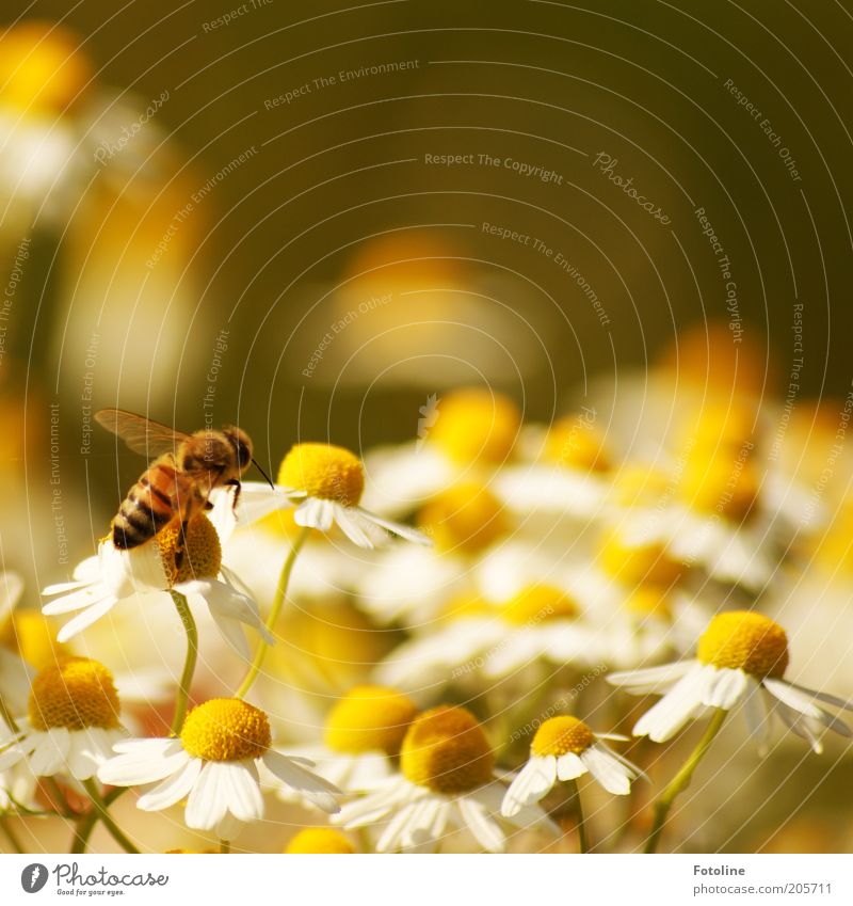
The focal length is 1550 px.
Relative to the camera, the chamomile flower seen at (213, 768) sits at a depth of 0.126 meters.
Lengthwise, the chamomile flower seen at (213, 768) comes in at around 0.019 meters.
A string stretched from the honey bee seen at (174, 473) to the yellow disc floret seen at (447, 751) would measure 0.033 meters.
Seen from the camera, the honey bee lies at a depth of 0.132 meters.
